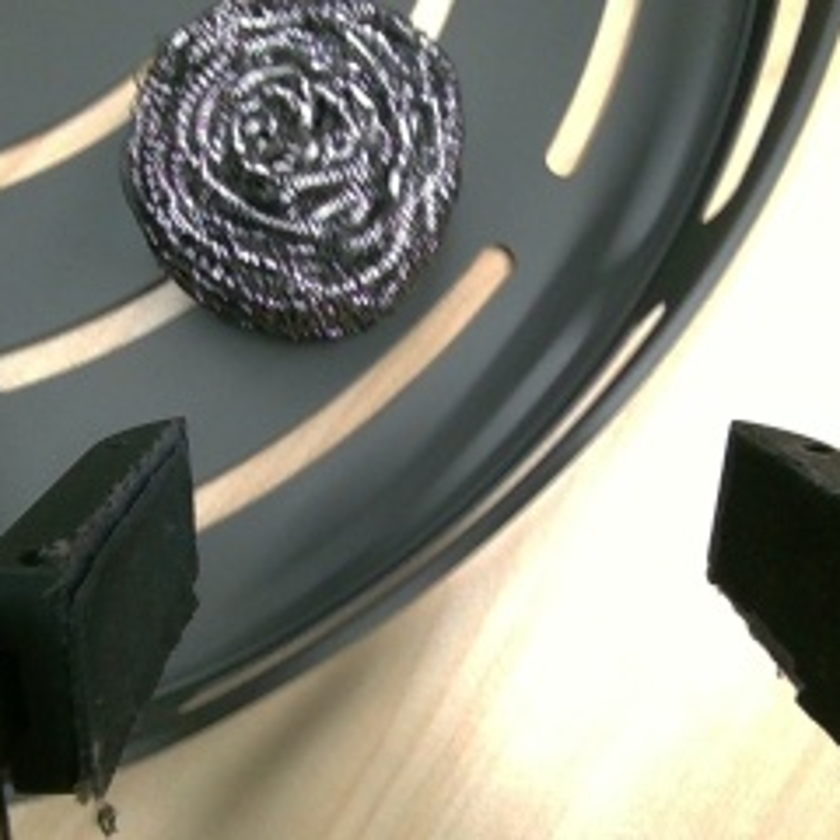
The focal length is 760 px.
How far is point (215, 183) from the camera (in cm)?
12.4
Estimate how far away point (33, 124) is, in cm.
15.9
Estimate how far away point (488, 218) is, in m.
0.165
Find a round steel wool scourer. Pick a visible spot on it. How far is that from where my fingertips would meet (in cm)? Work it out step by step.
Where the fingertips would meet: at (453, 470), depth ≈ 11.4 cm
Round steel wool scourer: at (299, 127), depth ≈ 12.4 cm
Forward = object depth - fingertip depth = 12.4 - 11.4 = 1.0 cm
Right of the fingertips ≈ -2.4 cm
Down from the fingertips ≈ -5.5 cm
Distance = √(forward² + right² + down²) = √(1.0² + (-2.4)² + (-5.5)²) = 6.1 cm
